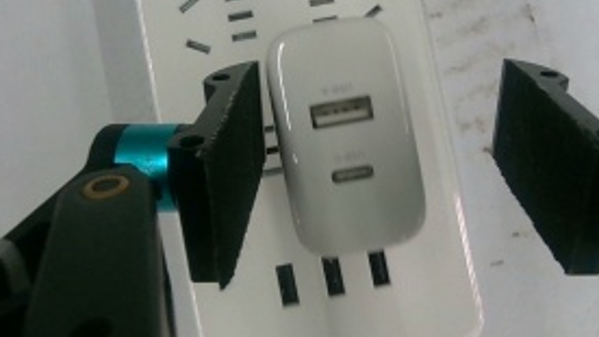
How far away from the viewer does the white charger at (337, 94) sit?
around 12.6 cm
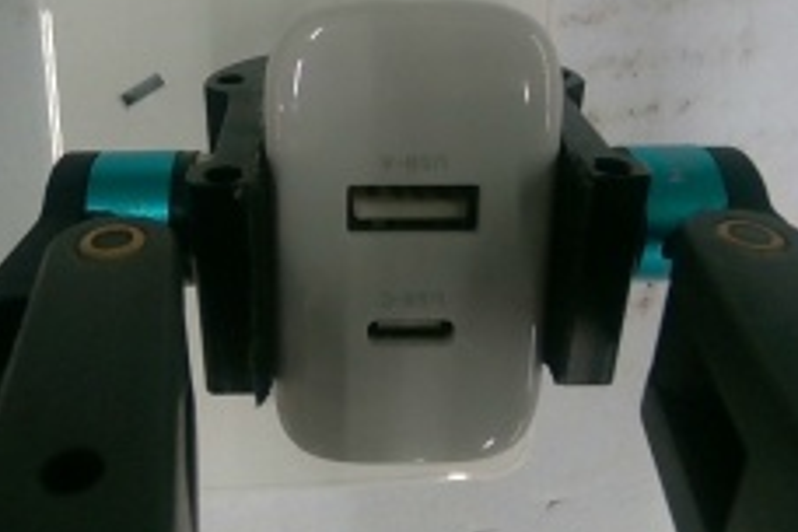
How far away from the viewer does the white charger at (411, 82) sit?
around 8.5 cm
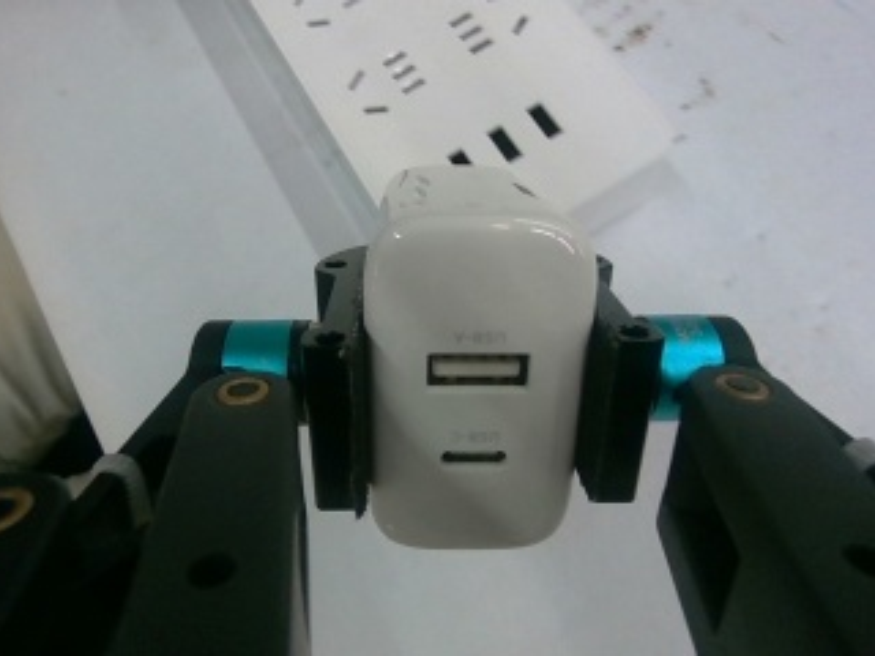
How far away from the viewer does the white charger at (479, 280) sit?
around 8.5 cm
